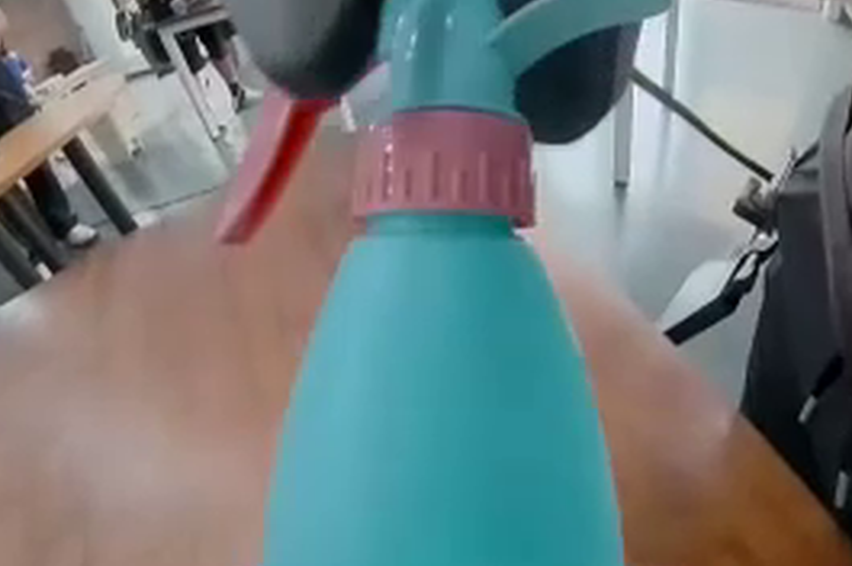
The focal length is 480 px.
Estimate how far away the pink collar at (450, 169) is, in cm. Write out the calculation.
Real size ≈ 3.4 cm
Endpoints: (355, 167), (532, 171)
Apparent size = sqrt((532 - 355)^2 + (171 - 167)^2) = 177 px
Distance from the camera = focal length * real size / apparent size = 480 * 3.4 / 177 = 9.2 cm
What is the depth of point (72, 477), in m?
0.285
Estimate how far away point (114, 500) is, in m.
0.266
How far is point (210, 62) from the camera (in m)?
2.578
